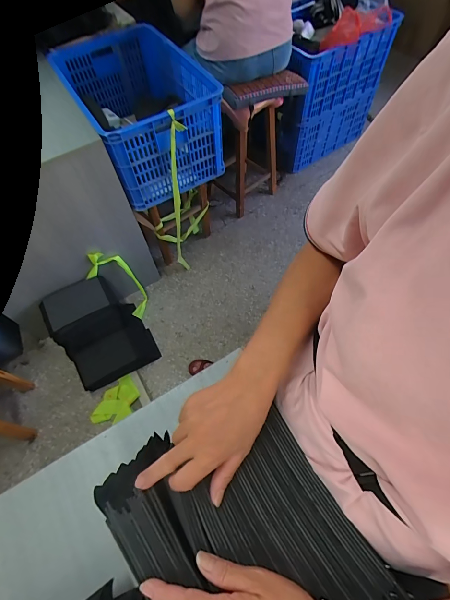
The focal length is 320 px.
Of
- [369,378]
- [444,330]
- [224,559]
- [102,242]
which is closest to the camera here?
[444,330]

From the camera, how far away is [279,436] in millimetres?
371

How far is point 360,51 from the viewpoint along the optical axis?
4.797 feet

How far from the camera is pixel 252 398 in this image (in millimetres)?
331

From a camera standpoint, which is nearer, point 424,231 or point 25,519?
point 424,231

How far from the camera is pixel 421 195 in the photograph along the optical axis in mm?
188

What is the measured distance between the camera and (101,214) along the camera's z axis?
109.3cm

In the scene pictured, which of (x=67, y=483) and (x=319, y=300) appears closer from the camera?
(x=319, y=300)

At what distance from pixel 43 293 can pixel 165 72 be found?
3.128 feet

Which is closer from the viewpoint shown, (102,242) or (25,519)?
(25,519)

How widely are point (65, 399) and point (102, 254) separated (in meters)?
0.605

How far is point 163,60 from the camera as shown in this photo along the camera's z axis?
3.847 feet

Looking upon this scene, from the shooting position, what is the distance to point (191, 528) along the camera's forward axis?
335 mm

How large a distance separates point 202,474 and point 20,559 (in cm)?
35.9

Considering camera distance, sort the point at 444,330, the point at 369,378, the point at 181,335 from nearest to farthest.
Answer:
1. the point at 444,330
2. the point at 369,378
3. the point at 181,335

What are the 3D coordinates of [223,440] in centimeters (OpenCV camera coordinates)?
(-0.1, 14.2, 31.8)

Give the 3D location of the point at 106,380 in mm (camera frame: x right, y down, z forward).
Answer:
(-469, 319, 1252)

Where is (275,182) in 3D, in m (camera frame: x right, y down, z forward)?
(0.274, -0.638, 1.710)

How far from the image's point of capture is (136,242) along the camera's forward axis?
126.9 cm

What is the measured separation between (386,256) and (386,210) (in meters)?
0.039

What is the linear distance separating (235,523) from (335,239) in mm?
319

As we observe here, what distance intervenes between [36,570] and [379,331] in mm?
561

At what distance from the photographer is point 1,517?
0.475 m
